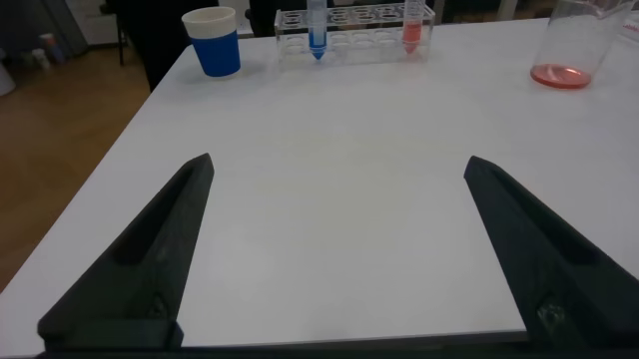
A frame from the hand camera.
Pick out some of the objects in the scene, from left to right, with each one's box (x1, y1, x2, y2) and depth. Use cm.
blue and white paper cup: [182, 7, 241, 79], 44.7 cm
clear plastic tube rack: [275, 0, 434, 70], 58.2 cm
test tube with blue liquid: [307, 0, 327, 60], 50.1 cm
test tube with red liquid: [402, 0, 425, 54], 49.3 cm
clear glass beaker: [530, 0, 634, 89], 37.6 cm

